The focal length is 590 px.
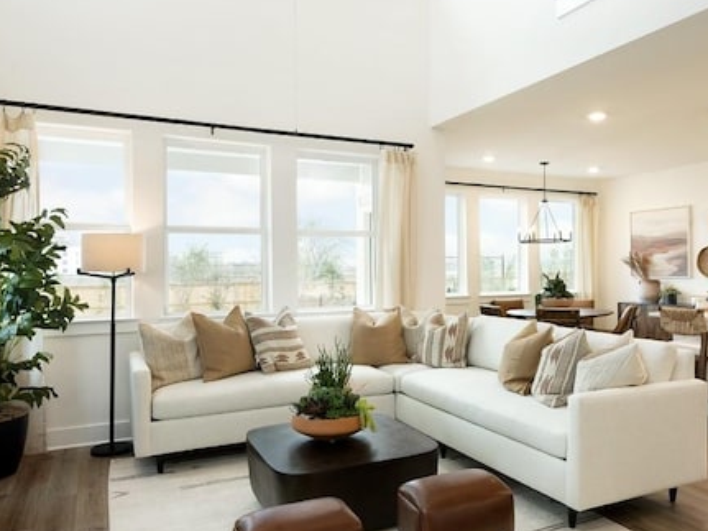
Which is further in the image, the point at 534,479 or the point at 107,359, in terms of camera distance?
the point at 107,359

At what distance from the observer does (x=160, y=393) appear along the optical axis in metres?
3.93

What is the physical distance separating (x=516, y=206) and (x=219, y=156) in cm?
497

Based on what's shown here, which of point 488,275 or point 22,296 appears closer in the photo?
point 22,296

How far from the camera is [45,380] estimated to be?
4.41 metres

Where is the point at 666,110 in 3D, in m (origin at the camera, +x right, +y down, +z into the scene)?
(2.74, -1.35, 4.93)

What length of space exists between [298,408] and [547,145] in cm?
476

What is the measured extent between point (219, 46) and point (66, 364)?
2778 mm

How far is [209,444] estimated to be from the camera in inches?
155

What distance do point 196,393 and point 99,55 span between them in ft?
8.85

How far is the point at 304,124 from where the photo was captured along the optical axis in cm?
531

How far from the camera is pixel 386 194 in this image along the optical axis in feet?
18.2

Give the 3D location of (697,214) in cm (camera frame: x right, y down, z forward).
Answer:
(458, -68, 745)

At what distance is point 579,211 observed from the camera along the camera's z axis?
29.5 ft

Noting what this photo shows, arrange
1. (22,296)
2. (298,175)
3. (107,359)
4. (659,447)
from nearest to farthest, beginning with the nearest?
(659,447) < (22,296) < (107,359) < (298,175)

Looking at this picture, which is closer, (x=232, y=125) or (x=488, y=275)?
(x=232, y=125)

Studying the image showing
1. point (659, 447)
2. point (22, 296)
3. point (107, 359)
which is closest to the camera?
point (659, 447)

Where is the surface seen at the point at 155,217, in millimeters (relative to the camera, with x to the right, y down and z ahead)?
(-1562, -376, 4811)

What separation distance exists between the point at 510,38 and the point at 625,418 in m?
3.12

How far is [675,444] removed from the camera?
289cm

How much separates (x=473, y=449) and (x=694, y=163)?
238 inches

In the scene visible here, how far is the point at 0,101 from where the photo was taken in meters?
4.37

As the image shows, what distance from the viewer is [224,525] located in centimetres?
299
